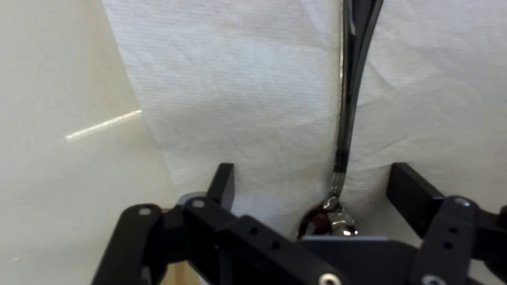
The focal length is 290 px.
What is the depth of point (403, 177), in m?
0.144
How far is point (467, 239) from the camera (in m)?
0.087
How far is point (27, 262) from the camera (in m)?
0.169
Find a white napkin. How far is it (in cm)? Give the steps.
Location: (231, 60)
Edge pixels: (144, 116), (336, 116)
Size in the image = 336 - 144 = 192 px
Actual size ≈ 9.4 cm
Depth = focal length * actual size / size in the image = 290 * 9.4 / 192 = 14.2 cm
